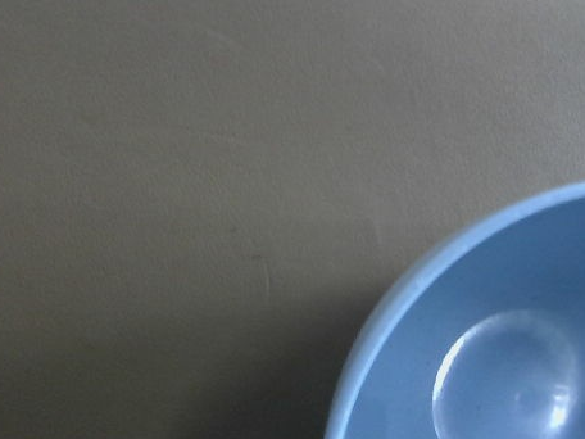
Range to point (x=145, y=322)? (in cm) -> I'd say 17.1 cm.
Give me the range from the camera to point (x=75, y=419). (in cm) -> I'd estimate 17.2 cm.
distance point (x=304, y=194) and point (x=105, y=134)
(in cm) -> I get 5.7 cm.
Find the distance between point (x=304, y=194) and the camera. (in cm) -> Close to 17.2 cm.
I'd like the distance from the camera to point (x=307, y=293). (in cm) -> Its depth is about 17.4 cm.
Based on this photo, what's the distance between point (x=307, y=293) and point (x=540, y=167)? (in cm) -> My estimate is 8.0 cm.
